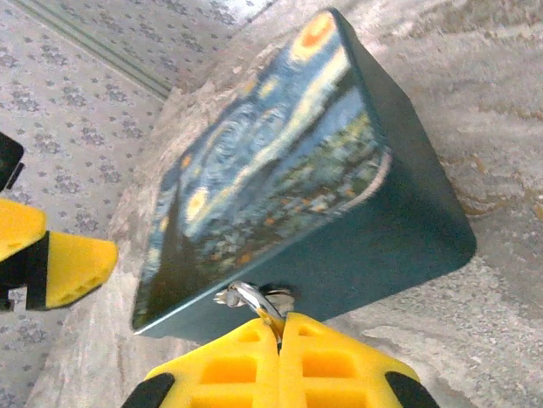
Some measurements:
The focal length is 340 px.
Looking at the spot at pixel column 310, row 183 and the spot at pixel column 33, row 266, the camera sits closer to the spot at pixel column 310, row 183.
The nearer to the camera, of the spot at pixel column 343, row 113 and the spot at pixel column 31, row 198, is the spot at pixel column 343, row 113.
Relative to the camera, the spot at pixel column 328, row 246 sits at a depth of 0.12m.
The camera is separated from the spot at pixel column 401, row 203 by 0.11m.
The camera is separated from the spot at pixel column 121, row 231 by 0.58m.
